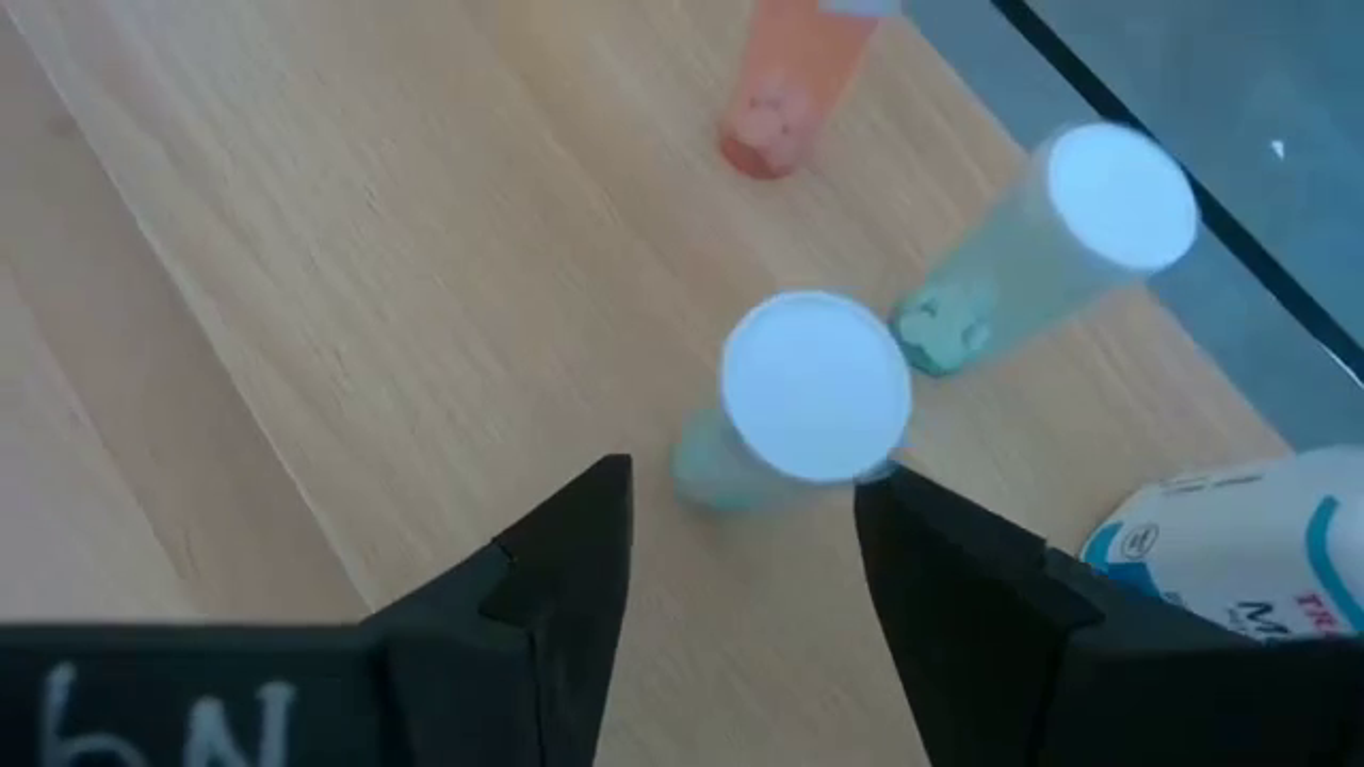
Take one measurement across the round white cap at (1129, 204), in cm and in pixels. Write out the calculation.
Physical span: about 2.6 cm
Endpoints: (1060, 135), (1179, 254)
Apparent span = sqrt((1179 - 1060)^2 + (254 - 135)^2) = 168 px
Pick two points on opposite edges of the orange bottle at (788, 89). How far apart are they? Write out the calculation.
Physical span: about 2.3 cm
Endpoints: (741, 75), (837, 104)
Apparent span = sqrt((837 - 741)^2 + (104 - 75)^2) = 100 px
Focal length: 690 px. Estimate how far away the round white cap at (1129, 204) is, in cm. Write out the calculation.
Distance = focal length * physical span / apparent span = 690 * 2.6 / 168 = 10.7 cm
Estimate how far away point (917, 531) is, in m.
0.09
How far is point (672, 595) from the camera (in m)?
0.14
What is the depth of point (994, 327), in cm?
13.9
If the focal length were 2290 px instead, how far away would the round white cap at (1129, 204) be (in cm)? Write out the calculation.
Distance = focal length * physical span / apparent span = 2290 * 2.6 / 168 = 35.4 cm
